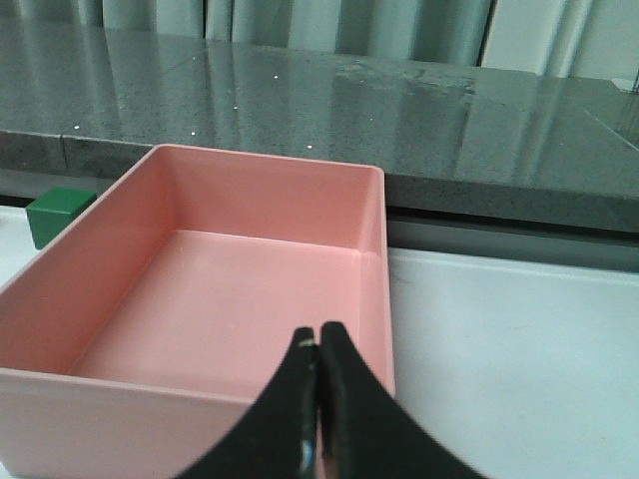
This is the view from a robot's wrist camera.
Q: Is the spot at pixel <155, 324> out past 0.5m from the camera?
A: nope
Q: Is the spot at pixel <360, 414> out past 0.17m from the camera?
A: nope
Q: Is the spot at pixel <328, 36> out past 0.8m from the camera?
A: yep
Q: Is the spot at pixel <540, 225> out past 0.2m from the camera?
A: yep
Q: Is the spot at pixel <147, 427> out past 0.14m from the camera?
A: yep
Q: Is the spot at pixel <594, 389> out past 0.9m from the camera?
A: nope
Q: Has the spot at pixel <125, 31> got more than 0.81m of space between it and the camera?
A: yep
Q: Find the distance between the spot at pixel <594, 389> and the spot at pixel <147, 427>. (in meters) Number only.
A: 0.351
